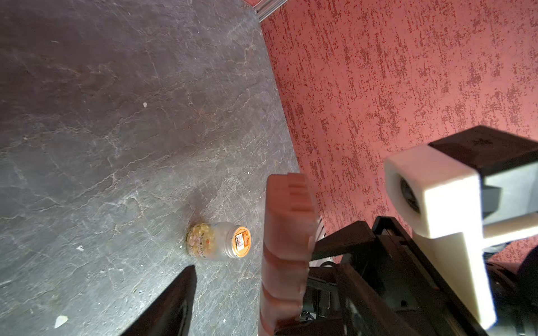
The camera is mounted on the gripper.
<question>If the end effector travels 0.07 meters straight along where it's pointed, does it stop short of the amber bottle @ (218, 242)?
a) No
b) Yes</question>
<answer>b</answer>
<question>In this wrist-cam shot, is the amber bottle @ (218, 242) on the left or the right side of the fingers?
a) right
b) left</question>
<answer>b</answer>
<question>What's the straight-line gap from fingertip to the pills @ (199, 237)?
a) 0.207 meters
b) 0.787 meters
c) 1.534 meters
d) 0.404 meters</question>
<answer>a</answer>
